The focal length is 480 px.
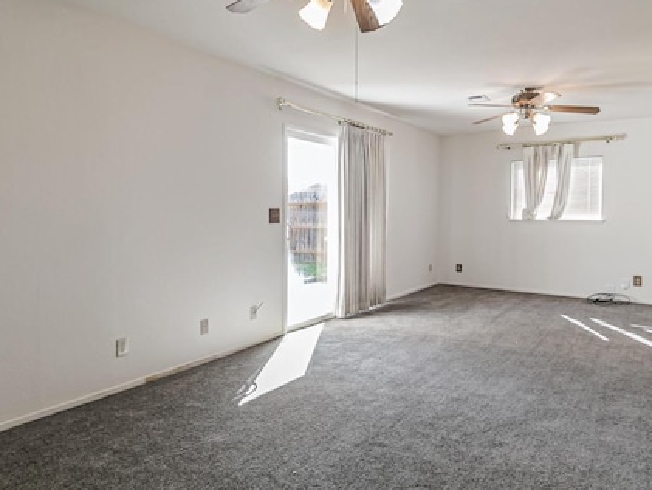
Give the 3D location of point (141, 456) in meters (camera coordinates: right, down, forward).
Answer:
(-0.91, 1.05, 2.51)

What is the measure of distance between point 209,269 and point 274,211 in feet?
2.92

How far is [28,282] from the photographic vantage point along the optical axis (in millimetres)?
2910

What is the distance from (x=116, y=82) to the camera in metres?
3.28

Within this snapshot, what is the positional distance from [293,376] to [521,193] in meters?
4.97

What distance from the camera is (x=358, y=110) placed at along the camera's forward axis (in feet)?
18.8

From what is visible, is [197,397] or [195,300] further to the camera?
[195,300]

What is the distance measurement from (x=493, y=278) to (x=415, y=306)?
6.33 feet

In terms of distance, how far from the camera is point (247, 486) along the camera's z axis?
2.23m

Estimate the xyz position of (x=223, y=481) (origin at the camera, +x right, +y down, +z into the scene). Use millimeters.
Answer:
(-456, 1067, 2268)

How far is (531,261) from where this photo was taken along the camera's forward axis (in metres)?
6.90

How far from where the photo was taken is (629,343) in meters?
4.30

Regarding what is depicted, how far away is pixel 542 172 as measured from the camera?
6.66 meters

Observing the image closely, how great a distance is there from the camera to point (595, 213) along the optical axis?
251 inches

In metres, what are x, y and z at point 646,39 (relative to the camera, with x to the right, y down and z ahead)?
(2.30, -1.47, 3.23)

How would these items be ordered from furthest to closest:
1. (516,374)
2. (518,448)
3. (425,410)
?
(516,374) → (425,410) → (518,448)

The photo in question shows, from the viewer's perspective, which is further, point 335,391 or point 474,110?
point 474,110

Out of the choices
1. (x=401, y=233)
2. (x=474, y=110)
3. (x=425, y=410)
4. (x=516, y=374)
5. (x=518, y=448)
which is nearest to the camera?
(x=518, y=448)

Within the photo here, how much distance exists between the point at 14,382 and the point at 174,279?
117 centimetres

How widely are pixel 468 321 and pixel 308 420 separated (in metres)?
2.87

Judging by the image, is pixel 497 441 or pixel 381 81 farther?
pixel 381 81

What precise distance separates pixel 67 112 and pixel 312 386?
2374 mm

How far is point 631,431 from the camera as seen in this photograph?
262 centimetres
